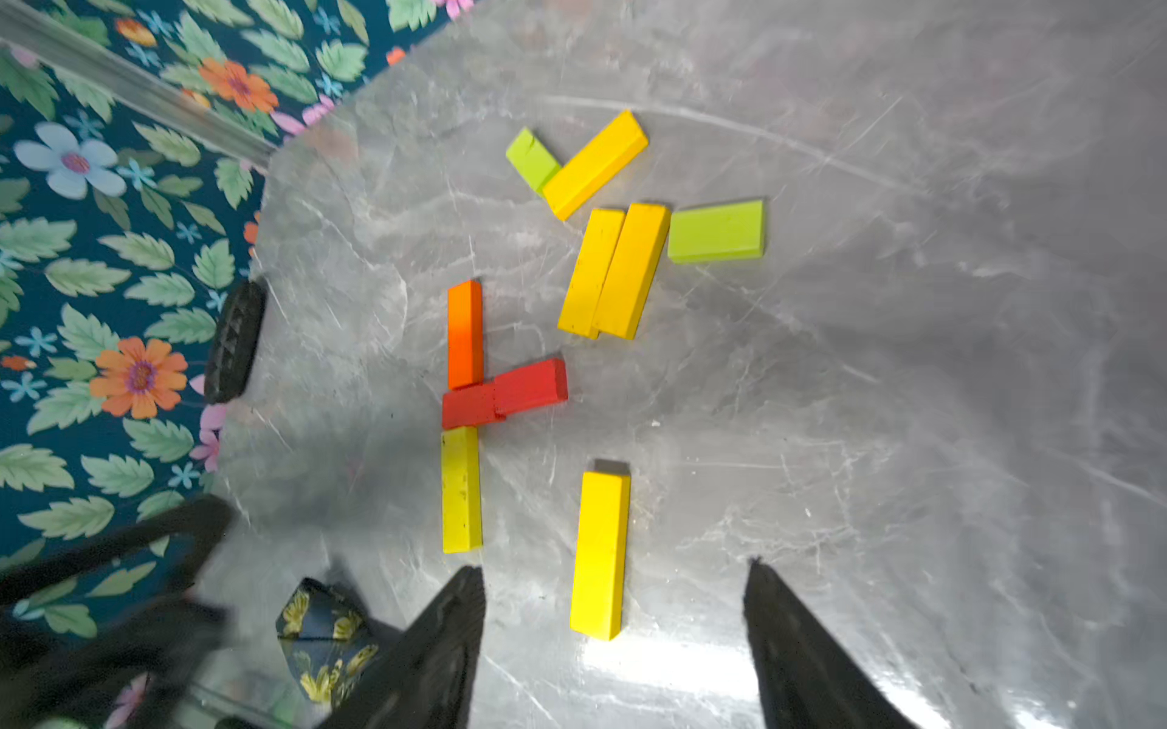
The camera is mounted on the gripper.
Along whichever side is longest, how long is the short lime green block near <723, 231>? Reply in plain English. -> close to 5.8cm
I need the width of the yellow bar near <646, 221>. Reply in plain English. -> 3.2cm wide.
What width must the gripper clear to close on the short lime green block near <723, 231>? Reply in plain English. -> 3.4cm
